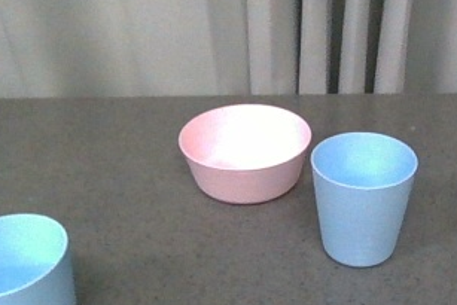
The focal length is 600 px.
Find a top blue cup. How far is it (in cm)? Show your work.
Position in the image: (363, 171)
Opposite edges: (364, 133), (364, 265)
Span in the image = 265 - 133 = 132 px
Physical span ≈ 10.2 cm
Depth = focal length × physical span / span in the image = 600 × 10.2 / 132 = 46.4 cm
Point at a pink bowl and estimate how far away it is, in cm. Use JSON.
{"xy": [244, 149], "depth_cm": 59.5}
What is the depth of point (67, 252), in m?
0.360
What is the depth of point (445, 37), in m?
0.699
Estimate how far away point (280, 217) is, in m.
0.512
